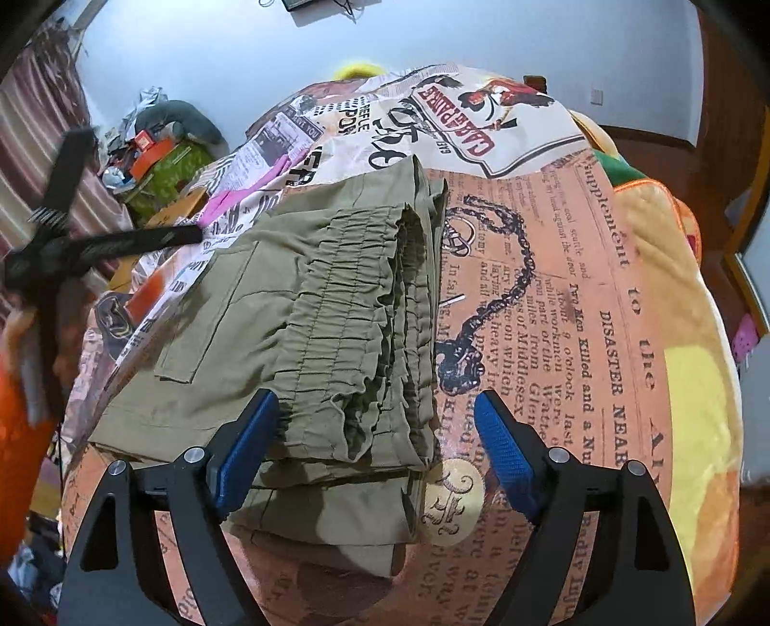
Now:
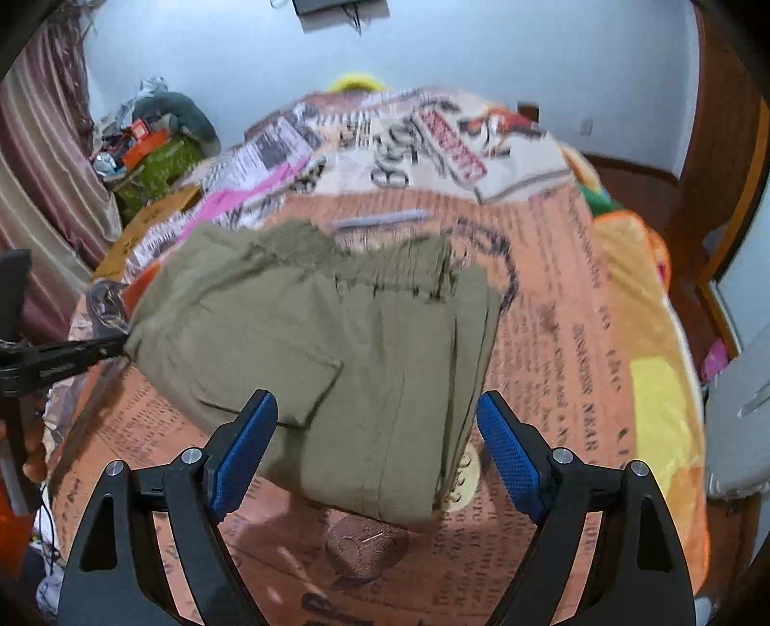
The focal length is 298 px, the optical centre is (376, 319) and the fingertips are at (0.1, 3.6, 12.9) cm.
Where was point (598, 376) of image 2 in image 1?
[629, 373]
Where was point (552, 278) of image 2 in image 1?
[572, 257]
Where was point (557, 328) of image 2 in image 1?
[580, 316]
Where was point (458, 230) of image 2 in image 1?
[464, 209]
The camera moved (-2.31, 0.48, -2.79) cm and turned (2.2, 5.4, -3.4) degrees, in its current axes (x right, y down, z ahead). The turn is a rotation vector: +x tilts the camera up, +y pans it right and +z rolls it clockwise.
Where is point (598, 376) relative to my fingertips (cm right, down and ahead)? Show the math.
In image 1: (629, 373)
Lens distortion: too large to triangulate
Depth by eye: about 17.5 cm
Right of the camera: about 16.7 cm
Down from the camera: about 4.3 cm
Offset = (right, down, depth) - fingertips = (16.7, 4.3, 17.5) - (0.1, 3.6, 12.9) = (16.6, 0.7, 4.6) cm
Between the fingers? no
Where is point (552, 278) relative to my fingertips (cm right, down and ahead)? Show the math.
In image 1: (572, 257)
Lens distortion: too large to triangulate
Depth by eye: about 24.6 cm
Right of the camera: about 16.8 cm
Down from the camera: about -3.9 cm
Offset = (right, down, depth) - fingertips = (16.8, -3.9, 24.6) - (0.1, 3.6, 12.9) = (16.7, -7.5, 11.7) cm
Between the fingers? no
